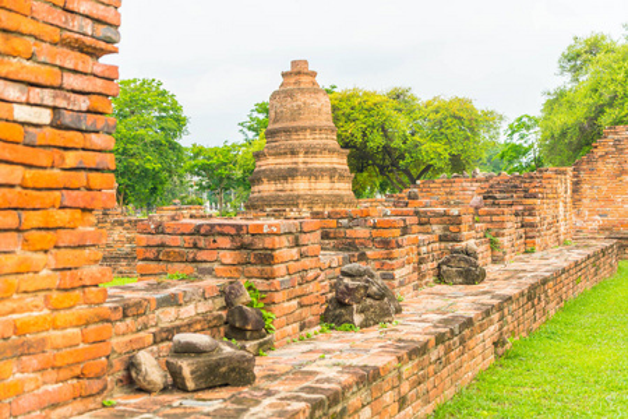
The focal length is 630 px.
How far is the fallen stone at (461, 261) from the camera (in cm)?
643.8
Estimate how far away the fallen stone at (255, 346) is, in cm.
340.2
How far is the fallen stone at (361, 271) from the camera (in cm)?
438.7
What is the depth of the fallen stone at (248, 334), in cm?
340.8
